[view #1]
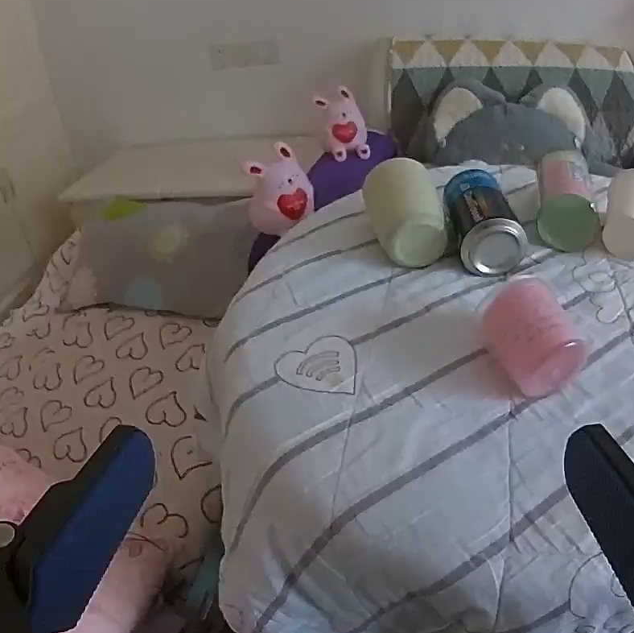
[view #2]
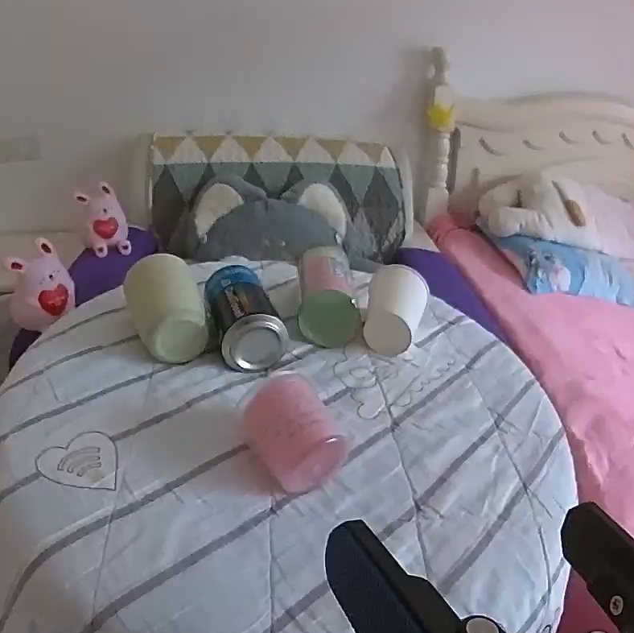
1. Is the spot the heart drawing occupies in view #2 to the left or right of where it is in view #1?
Left
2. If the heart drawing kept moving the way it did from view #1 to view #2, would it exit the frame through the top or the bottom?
The bottom
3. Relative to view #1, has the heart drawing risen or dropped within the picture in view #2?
Dropped
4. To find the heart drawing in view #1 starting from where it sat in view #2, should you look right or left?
Right
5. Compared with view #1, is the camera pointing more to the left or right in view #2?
Right
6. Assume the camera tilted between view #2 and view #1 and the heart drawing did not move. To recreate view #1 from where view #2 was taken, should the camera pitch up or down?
Down
